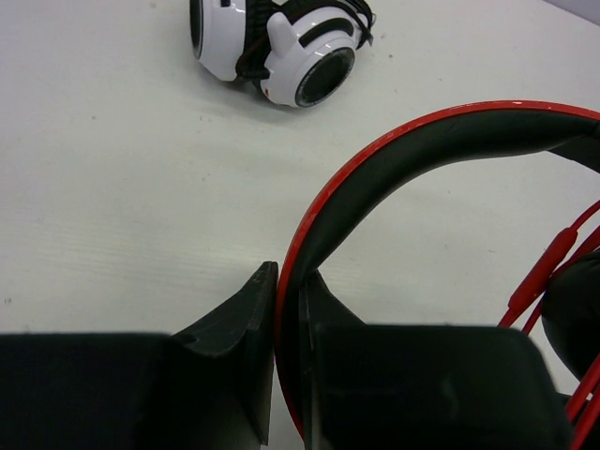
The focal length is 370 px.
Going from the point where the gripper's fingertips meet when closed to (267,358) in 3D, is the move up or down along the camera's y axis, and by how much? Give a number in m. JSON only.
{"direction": "down", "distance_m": 0.020}

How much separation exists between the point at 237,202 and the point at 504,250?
303 mm

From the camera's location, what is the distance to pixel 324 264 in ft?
1.105

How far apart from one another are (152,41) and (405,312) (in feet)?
1.141

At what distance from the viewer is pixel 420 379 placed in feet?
0.102

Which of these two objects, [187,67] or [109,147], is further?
[187,67]

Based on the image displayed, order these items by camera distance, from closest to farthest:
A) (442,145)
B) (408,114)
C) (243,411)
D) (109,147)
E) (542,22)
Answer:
(243,411) → (442,145) → (109,147) → (408,114) → (542,22)

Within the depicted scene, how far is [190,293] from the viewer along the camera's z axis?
0.963ft

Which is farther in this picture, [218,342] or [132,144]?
[132,144]

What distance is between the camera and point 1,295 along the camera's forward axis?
0.829 ft

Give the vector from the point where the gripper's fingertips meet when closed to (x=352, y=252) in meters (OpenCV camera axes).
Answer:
(0.054, 0.005, 0.199)

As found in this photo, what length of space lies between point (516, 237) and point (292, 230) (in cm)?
27.3

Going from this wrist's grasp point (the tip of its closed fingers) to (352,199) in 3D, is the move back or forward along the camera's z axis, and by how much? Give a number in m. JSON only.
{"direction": "back", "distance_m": 0.035}

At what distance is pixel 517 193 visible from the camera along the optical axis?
441mm

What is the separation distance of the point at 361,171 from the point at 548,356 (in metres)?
0.408

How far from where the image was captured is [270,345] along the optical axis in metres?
0.112

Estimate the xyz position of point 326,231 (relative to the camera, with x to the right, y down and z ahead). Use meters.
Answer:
(0.008, 0.000, 0.116)

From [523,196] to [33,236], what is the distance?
50.3 centimetres

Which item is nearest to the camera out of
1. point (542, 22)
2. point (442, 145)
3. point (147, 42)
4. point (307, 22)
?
point (442, 145)

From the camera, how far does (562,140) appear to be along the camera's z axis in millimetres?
118

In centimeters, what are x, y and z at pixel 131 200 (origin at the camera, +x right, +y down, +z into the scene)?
(-13.9, -2.4, 29.6)

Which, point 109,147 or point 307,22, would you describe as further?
point 109,147

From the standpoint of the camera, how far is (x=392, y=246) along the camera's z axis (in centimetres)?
36.5

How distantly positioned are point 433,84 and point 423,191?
0.144 m

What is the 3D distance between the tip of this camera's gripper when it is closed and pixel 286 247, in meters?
0.180

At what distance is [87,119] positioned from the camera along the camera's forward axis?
11.80 inches

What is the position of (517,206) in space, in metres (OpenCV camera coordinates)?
(0.258, -0.027, 0.436)
